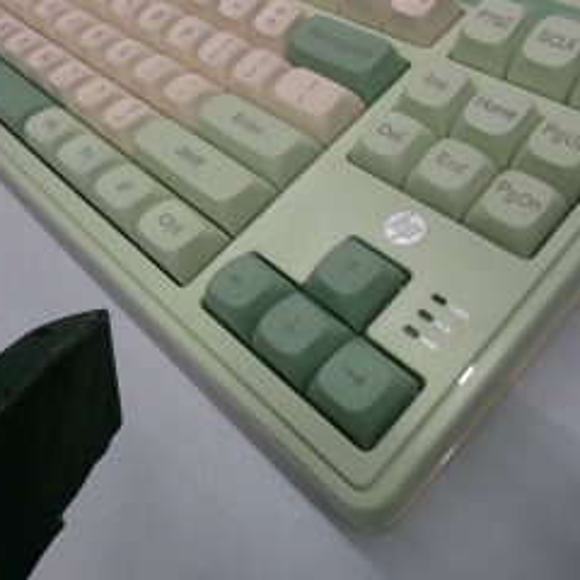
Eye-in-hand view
object width the arrow key seen at <308, 320> (m) ... 0.017
the arrow key seen at <308, 320> depth (from camera) (m) ... 0.118
